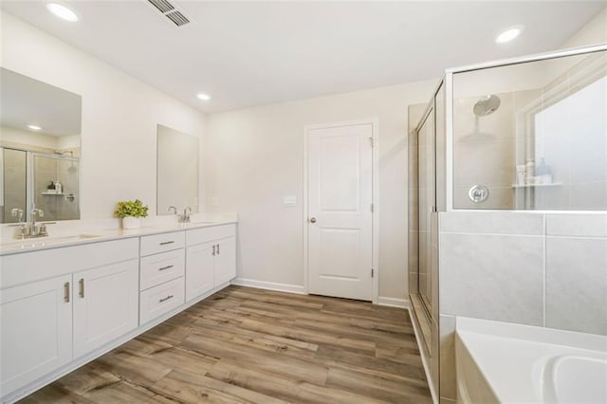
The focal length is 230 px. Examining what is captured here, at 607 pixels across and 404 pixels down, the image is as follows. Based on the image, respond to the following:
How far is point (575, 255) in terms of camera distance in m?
1.07

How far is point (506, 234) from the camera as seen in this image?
1.16 m

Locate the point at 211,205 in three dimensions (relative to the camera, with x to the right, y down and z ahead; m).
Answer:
(-1.34, 0.05, 3.31)

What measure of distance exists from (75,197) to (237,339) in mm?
1825

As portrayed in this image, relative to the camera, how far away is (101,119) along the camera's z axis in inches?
82.6

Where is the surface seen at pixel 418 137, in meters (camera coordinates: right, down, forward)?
(1.21, -0.68, 2.37)

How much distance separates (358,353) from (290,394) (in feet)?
2.04

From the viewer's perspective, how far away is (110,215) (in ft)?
7.09

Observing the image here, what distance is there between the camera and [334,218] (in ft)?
8.89

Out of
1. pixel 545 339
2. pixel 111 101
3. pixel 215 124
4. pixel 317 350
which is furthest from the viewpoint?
pixel 215 124

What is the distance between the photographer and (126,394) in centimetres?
133

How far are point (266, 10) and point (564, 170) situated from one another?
2311mm

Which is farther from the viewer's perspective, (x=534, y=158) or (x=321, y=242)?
(x=321, y=242)

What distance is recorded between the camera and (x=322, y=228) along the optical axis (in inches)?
109

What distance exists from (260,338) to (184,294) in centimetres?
96

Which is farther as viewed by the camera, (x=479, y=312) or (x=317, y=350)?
(x=317, y=350)

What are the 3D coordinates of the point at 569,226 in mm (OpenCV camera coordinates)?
(1276, 116, 1082)

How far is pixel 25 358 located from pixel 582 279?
9.65 ft

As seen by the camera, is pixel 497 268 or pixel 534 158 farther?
pixel 534 158

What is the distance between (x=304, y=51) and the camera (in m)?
1.96

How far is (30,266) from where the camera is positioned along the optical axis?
1304 mm

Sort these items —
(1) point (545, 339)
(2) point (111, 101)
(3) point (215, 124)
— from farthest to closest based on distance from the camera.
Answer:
(3) point (215, 124) > (2) point (111, 101) > (1) point (545, 339)

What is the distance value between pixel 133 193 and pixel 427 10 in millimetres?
3002
